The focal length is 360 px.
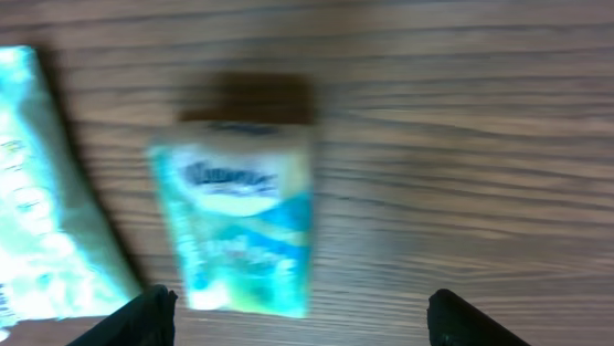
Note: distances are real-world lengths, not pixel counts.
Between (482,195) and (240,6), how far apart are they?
11.6 cm

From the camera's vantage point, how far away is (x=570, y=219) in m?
0.15

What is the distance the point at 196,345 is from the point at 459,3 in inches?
8.05

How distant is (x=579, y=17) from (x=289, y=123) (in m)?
0.10

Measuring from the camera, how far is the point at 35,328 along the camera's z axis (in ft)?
0.65

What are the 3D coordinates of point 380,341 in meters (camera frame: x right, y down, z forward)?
(0.039, 0.090, 0.189)

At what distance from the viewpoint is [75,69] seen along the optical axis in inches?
5.04

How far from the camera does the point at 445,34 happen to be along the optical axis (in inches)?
4.58

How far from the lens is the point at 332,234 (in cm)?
15.7

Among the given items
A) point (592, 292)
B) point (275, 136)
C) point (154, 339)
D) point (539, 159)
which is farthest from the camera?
point (592, 292)

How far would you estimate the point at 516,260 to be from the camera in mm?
159

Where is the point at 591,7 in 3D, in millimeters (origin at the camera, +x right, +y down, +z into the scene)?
(89, -52, 110)

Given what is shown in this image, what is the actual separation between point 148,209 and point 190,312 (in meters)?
0.07

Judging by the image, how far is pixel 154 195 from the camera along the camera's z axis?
0.15 meters

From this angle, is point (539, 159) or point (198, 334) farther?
point (198, 334)

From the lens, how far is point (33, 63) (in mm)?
116

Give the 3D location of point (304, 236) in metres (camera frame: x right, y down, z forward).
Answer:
(-0.001, 0.022, 0.125)

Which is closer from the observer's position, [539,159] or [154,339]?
[154,339]

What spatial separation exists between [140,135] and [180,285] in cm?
8.0

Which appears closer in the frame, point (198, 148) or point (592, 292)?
point (198, 148)

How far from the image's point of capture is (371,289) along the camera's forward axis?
6.75 inches

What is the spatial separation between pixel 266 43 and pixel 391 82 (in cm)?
4.5

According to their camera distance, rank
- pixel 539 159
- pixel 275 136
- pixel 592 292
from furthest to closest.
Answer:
1. pixel 592 292
2. pixel 539 159
3. pixel 275 136
